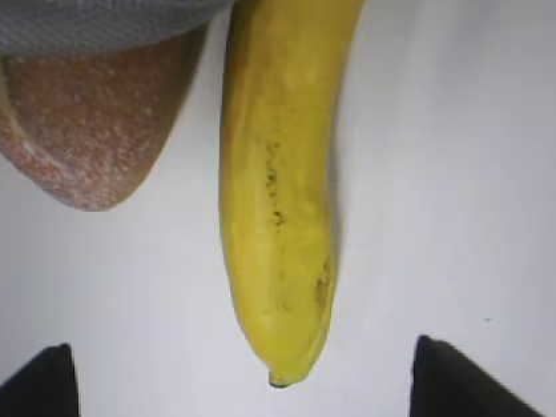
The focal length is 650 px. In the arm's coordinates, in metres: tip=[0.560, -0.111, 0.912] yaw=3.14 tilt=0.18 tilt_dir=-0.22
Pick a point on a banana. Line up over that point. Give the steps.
Banana: at (278, 183)
Where the gripper would land: (284, 231)
Gap right in the picture ≈ -0.002 m
Gap up in the picture ≈ 0.015 m
Picture right, in the arm's axes = (cos(yaw), sin(yaw)) = (cos(3.14), sin(3.14)) = (-1.000, 0.002)
Picture up, in the arm's axes = (-sin(yaw), cos(yaw)) = (-0.002, -1.000)
Move = gap right × picture right + gap up × picture up = -0.002 × (-1.000, 0.002) + 0.015 × (-0.002, -1.000) = (0.002, -0.015) m
New position = tip + move = (0.560, -0.111) + (0.002, -0.015) = (0.562, -0.126) m
Distance to move = √(0.002² + (-0.015)²) = 0.015 m
Lined up already (within 0.02 m)? 0.015 < 0.02, so yes
